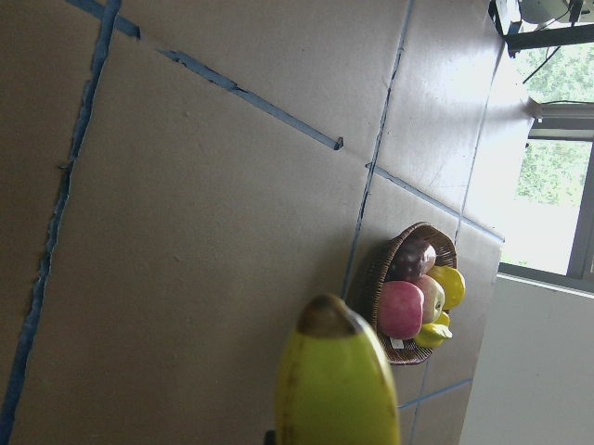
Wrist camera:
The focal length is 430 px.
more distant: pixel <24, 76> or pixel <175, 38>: Pixel <175, 38>.
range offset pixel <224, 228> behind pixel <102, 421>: 67 mm.
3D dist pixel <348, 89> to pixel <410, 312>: 307 mm.
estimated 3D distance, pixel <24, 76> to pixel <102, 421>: 266 mm.
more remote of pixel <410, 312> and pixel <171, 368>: Pixel <410, 312>.
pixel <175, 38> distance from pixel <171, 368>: 286 mm.
